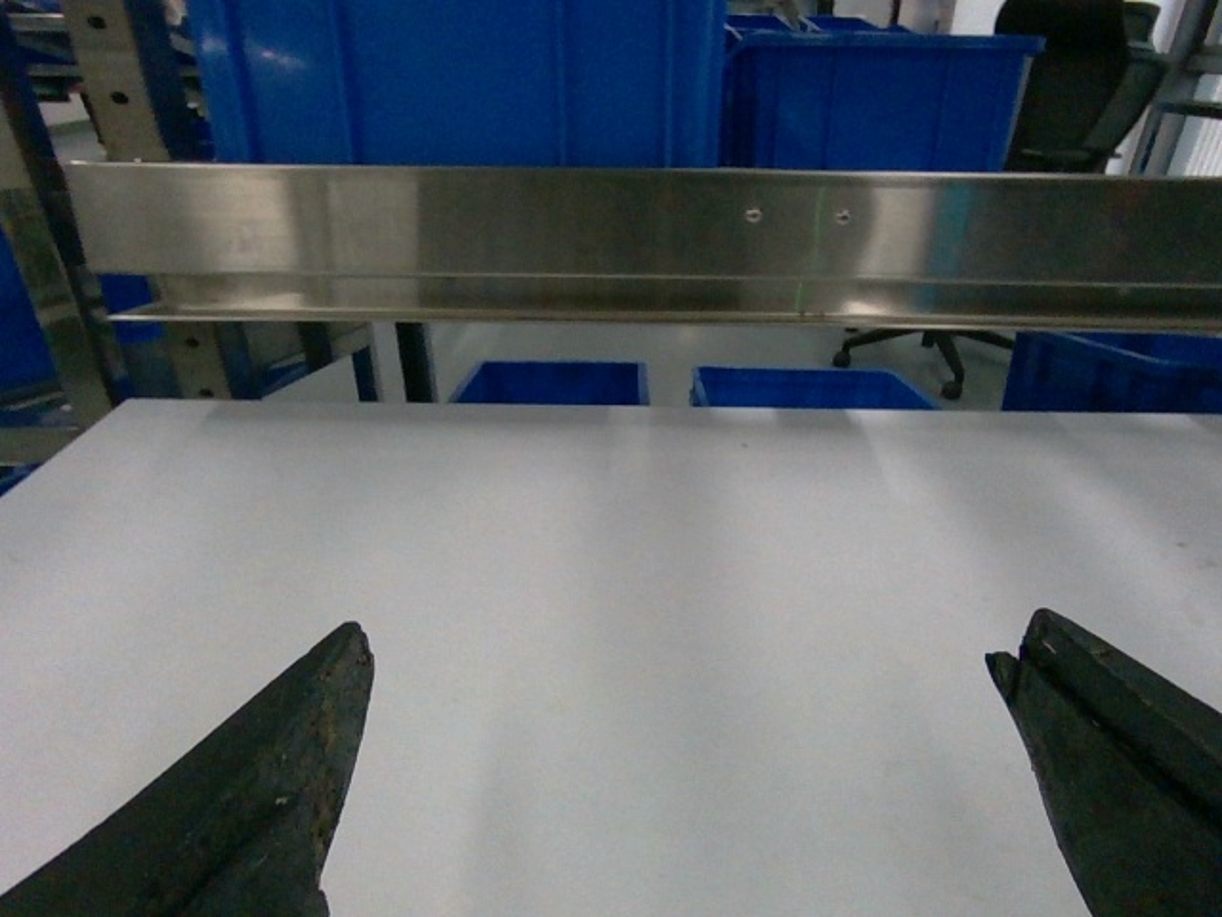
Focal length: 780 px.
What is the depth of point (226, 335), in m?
0.682
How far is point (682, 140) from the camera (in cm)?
47.7
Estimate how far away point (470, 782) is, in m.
0.308
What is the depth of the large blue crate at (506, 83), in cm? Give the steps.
Physical span ≈ 31.3 cm
Edge pixels: (205, 83), (718, 83)
Apparent span = 718 - 205 = 513 px
Distance = focal length × physical span / apparent span = 780 × 31.3 / 513 = 47.6 cm
